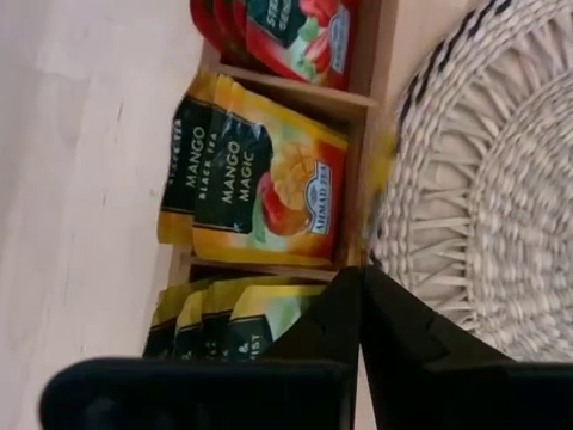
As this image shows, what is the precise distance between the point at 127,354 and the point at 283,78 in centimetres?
15.5

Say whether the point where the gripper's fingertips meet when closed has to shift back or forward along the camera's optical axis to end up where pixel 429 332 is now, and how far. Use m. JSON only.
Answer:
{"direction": "back", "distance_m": 0.043}

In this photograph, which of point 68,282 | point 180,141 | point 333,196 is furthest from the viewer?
point 68,282

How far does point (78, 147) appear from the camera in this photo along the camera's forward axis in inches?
7.86

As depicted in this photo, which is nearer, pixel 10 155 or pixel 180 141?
pixel 180 141

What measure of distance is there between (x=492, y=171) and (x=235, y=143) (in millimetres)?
159

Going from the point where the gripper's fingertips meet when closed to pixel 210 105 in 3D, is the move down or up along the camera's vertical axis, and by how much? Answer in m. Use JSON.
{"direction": "up", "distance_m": 0.061}

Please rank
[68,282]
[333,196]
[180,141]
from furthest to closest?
[68,282] > [333,196] > [180,141]

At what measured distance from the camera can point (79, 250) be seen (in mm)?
200

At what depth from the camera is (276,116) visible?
0.526ft

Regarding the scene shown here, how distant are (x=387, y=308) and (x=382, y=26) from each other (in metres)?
0.146

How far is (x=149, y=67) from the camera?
0.203 metres

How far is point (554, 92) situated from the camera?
22.5 centimetres

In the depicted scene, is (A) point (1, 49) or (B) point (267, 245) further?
(A) point (1, 49)

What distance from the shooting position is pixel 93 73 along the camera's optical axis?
0.200 meters

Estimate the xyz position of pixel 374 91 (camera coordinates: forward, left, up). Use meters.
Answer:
(0.168, -0.039, 0.055)

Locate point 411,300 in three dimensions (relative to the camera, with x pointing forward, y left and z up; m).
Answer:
(0.079, -0.026, -0.018)

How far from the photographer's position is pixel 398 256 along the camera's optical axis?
214 millimetres

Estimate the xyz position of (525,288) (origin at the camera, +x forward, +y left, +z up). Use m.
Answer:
(0.221, -0.146, -0.045)

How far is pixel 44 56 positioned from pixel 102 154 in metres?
0.053

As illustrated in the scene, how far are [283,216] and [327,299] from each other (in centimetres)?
8.2

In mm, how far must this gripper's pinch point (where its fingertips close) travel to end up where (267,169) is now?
68

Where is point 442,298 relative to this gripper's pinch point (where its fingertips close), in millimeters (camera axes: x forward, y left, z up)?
(108, -70, -28)

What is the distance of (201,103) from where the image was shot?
148mm

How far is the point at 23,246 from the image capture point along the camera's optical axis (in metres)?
0.197

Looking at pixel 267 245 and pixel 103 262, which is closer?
pixel 267 245

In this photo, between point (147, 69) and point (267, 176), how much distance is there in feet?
0.320
